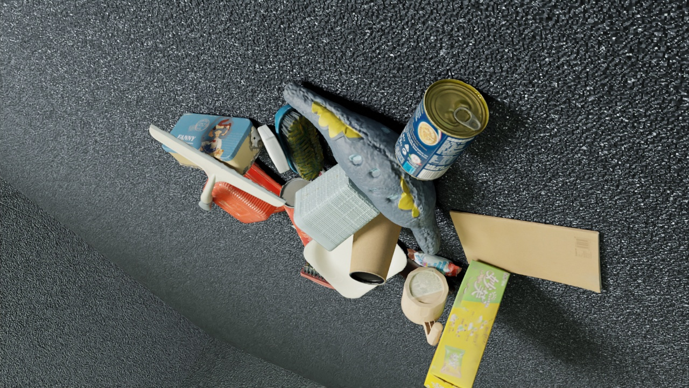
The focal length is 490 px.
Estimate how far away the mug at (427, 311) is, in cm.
91.7
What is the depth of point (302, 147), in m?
0.740
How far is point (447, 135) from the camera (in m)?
0.546
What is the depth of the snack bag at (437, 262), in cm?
91.9
